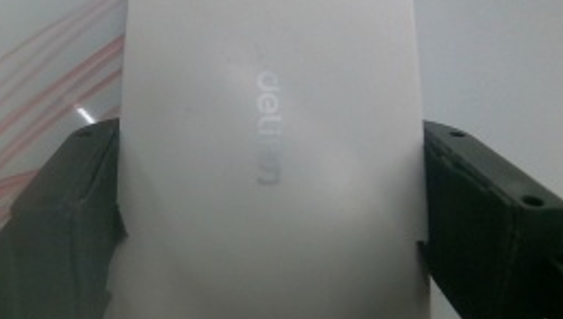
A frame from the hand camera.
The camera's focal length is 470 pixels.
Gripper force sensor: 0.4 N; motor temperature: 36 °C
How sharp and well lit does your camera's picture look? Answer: Rather dim and slightly blurry
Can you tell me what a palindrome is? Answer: A palindrome is a word or phrase that reads the same forwards and backwards, like "level".
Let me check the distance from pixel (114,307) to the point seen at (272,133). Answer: 4.4cm
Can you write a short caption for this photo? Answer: A plain white block-like object with faint lettering sits between two dark gripper jaws.
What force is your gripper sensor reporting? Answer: 0.4 N
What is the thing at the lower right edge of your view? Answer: It is one of your gripper's dark jaws.
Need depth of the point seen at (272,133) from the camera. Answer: 8.9cm
